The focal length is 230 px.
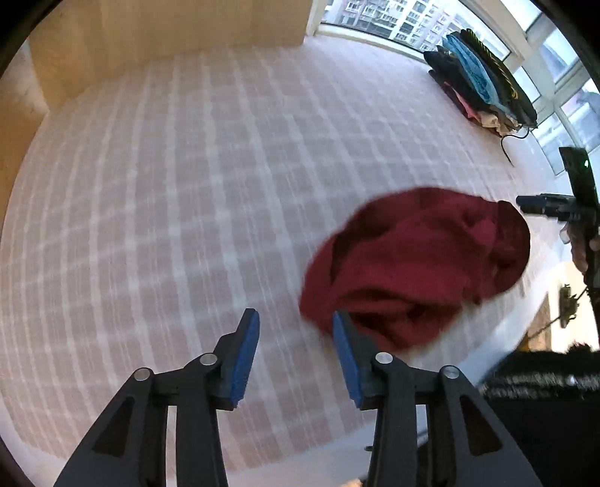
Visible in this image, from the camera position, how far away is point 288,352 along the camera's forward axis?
0.194 metres

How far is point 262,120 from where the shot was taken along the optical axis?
0.852ft

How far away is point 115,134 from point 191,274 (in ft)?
0.783

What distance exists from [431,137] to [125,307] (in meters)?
0.514

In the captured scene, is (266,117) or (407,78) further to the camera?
(407,78)

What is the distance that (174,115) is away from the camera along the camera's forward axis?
23.7 cm

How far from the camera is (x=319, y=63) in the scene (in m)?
0.333

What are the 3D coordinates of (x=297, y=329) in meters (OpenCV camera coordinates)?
(0.000, 0.070, 0.203)

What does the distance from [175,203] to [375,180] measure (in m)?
0.233

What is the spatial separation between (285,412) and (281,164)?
0.842 ft

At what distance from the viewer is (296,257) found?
0.221 metres

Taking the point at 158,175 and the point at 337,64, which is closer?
the point at 158,175

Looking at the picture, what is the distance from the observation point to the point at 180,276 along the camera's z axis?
0.192 meters

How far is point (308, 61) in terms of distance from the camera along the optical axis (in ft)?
1.073

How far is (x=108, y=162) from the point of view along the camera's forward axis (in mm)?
200

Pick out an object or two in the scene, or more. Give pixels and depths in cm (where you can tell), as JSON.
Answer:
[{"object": "crumpled dark red garment", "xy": [416, 262]}, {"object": "checked bedspread", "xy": [187, 209], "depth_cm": 21.0}]

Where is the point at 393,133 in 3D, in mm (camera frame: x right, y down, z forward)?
(151, -186, 307)

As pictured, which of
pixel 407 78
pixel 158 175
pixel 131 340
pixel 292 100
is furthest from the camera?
pixel 407 78
